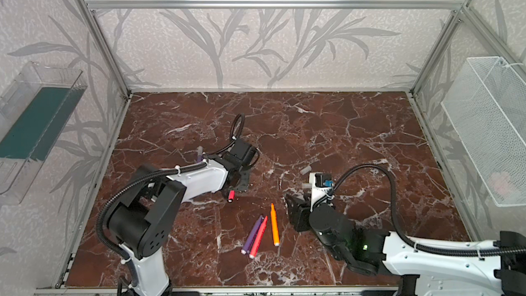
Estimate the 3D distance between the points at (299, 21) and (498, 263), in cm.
83.9
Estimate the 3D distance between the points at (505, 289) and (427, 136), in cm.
77.6
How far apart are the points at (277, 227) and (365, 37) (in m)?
0.725
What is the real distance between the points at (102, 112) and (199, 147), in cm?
39.3
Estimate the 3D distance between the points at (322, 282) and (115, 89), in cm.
100.7
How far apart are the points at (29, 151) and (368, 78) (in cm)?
113.4
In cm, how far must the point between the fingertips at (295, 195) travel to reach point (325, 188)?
13.3
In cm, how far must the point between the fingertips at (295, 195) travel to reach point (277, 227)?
13.4
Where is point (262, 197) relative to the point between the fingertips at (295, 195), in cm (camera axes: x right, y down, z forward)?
-8.5, 4.2, 13.3
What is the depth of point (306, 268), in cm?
81.7
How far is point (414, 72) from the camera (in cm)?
122.3
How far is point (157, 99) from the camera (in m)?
1.223
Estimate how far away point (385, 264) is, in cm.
56.6
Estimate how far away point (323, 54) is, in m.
1.156
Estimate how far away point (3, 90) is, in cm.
68.4
